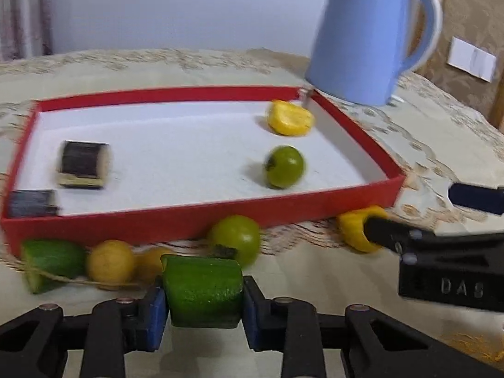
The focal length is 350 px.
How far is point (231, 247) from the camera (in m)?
0.200
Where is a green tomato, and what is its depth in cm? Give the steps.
Location: (283, 166)
Edge pixels: (264, 167), (305, 167)
Size in the image = 305 - 264 = 41 px
Physical size ≈ 3.4 cm
Depth = focal length * physical size / size in the image = 350 * 3.4 / 41 = 29.0 cm
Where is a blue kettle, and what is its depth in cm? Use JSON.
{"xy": [364, 32], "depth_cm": 44.1}
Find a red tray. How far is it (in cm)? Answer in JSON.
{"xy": [188, 220], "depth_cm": 21.7}
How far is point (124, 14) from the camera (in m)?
1.118
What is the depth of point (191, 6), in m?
1.098
